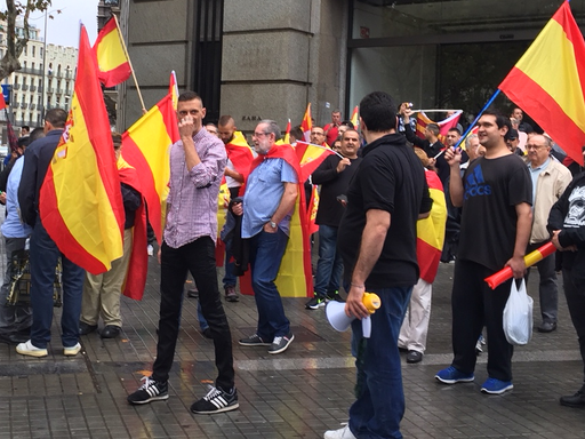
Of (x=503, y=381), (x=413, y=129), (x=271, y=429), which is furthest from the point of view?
(x=413, y=129)

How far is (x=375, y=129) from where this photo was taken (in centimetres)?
535

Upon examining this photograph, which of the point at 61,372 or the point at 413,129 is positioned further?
the point at 413,129

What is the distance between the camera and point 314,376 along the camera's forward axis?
7221mm

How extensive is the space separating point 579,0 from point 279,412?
11.5m

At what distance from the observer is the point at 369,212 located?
5.12 m

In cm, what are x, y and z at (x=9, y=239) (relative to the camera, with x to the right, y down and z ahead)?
(-243, 17, 816)

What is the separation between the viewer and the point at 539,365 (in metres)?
7.95

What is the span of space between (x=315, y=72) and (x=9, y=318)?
986cm

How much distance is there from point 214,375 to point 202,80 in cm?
1148

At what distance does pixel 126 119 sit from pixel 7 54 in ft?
11.5

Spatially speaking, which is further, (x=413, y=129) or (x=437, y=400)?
(x=413, y=129)

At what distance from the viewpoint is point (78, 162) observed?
673cm

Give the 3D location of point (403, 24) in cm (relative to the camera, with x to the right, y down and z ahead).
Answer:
(196, -346, 1749)

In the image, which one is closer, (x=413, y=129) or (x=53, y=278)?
(x=53, y=278)

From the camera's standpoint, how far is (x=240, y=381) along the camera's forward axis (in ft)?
22.9

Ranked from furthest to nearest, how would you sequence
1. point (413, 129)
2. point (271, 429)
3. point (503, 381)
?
point (413, 129) > point (503, 381) > point (271, 429)

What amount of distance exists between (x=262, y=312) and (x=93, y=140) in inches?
88.5

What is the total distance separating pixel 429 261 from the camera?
804cm

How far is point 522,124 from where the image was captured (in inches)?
487

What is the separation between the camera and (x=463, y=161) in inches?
520

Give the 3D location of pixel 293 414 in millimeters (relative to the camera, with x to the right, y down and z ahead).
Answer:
(2, 1231, 6157)

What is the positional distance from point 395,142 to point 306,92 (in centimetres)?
1170
